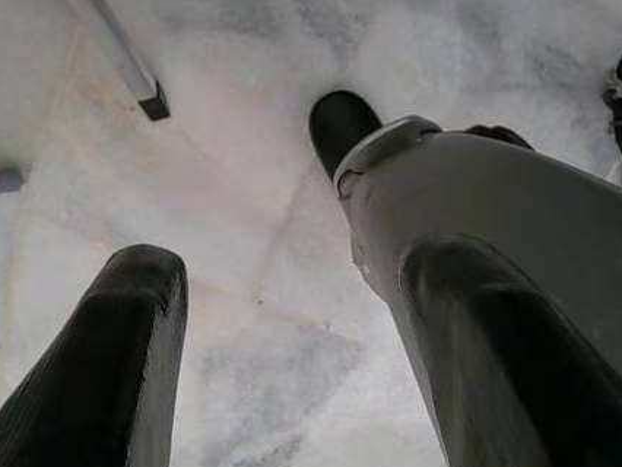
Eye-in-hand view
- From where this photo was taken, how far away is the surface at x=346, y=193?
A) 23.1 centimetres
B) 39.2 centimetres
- B)
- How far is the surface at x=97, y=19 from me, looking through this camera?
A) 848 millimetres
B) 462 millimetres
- B)
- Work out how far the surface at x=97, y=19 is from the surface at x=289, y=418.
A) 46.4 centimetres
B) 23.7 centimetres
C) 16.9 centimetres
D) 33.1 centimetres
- A)
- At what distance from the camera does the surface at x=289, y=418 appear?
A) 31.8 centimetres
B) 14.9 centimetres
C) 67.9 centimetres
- C)
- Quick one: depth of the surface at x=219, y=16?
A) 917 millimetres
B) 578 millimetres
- B)
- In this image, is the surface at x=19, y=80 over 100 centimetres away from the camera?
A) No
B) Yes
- A)
